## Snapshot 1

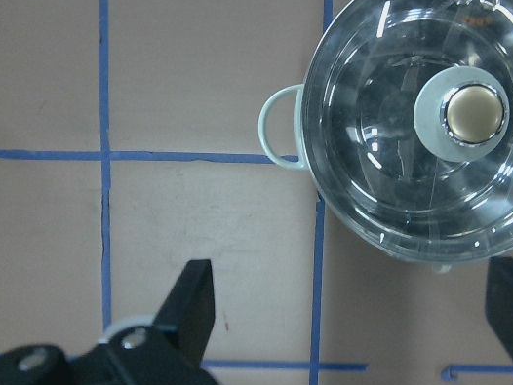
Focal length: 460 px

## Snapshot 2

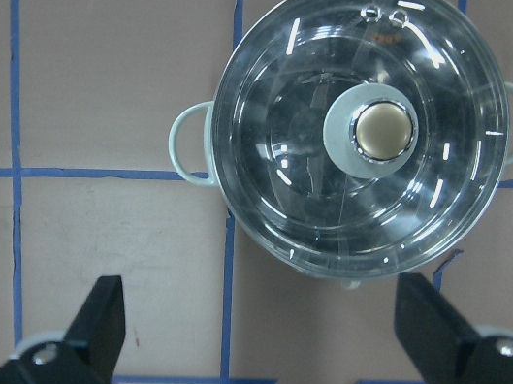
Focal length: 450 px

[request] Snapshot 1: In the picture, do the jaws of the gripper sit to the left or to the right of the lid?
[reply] left
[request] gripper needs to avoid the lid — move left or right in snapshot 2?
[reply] left
